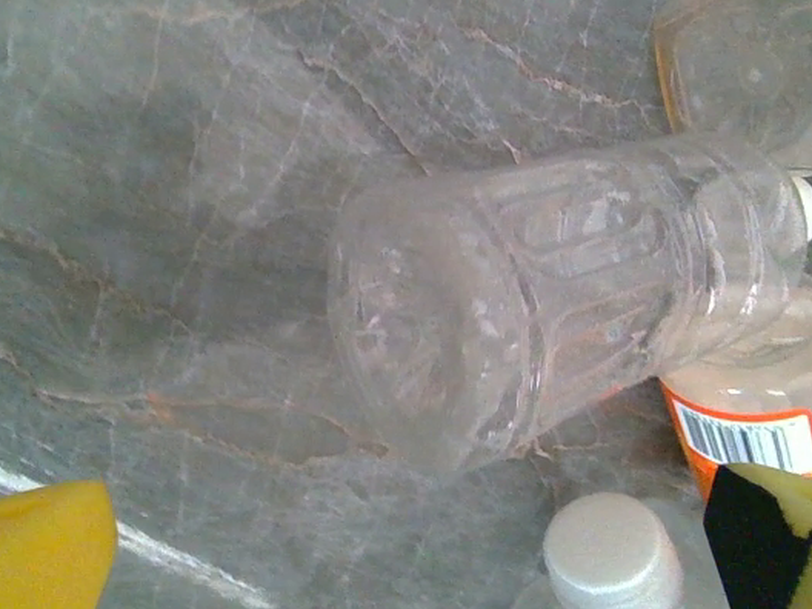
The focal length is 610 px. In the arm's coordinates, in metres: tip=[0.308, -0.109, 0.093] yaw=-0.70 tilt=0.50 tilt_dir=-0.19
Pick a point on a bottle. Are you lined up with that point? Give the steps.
Bottle: at (502, 297)
Where the gripper would land: (282, 340)
Offset right in the image ≈ 0.024 m
Offset up in the image ≈ 0.026 m
Image right, in the arm's axes = (cos(yaw), sin(yaw)) = (cos(-0.70), sin(-0.70)) = (0.765, -0.644)
Image up, in the arm's axes = (-sin(yaw), cos(yaw)) = (0.644, 0.765)
Move = offset right * image right + offset up * image up = 0.024 * (0.765, -0.644) + 0.026 * (0.644, 0.765) = (0.035, 0.004) m
Goal = tip + move = (0.308, -0.109) + (0.035, 0.004) = (0.343, -0.105) m
Length of the move = sqrt(0.035^2 + 0.004^2) = 0.035 m
Lined up (within 0.02 m)? 0.035 >= 0.02, so no
